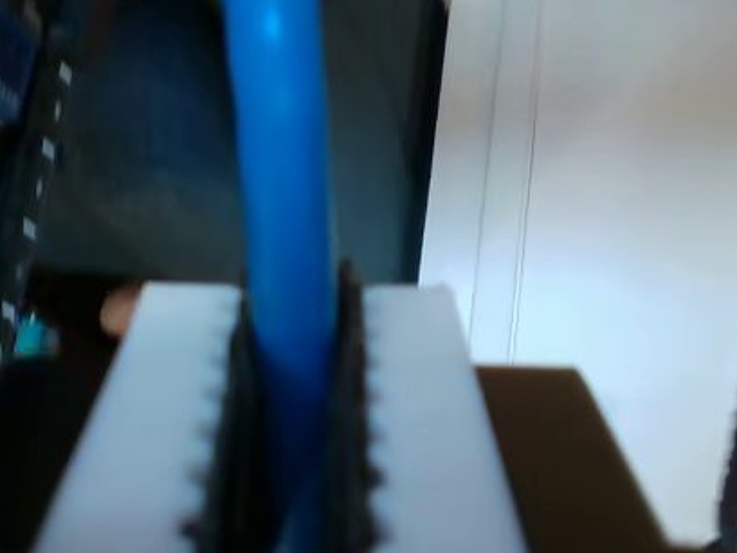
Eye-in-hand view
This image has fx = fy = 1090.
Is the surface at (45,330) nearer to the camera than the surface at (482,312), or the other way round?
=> surface at (482,312)
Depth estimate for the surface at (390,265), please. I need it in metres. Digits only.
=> 1.76
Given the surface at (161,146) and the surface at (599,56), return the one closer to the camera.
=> surface at (161,146)
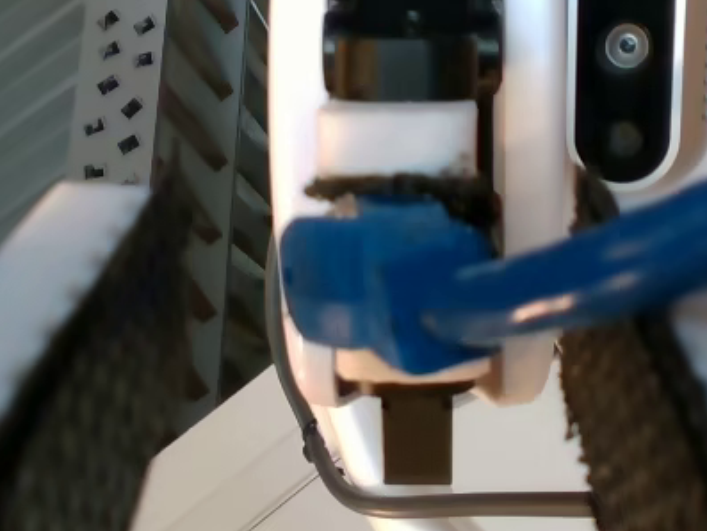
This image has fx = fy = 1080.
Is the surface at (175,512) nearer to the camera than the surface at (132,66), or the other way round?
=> surface at (175,512)
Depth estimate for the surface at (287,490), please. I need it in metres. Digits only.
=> 1.66
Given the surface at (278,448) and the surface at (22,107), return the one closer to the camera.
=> surface at (278,448)
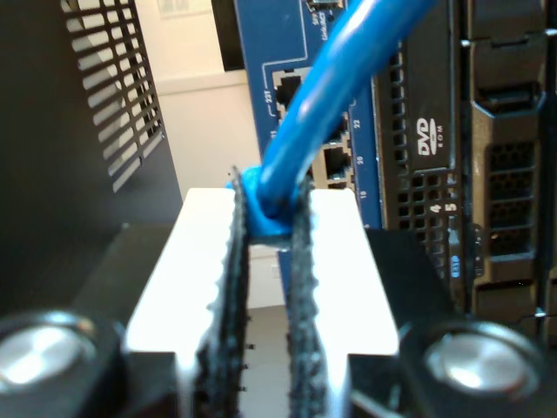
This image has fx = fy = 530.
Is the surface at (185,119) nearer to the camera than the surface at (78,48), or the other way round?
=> surface at (78,48)
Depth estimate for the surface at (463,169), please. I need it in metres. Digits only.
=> 0.19
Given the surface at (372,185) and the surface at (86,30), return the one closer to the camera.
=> surface at (372,185)
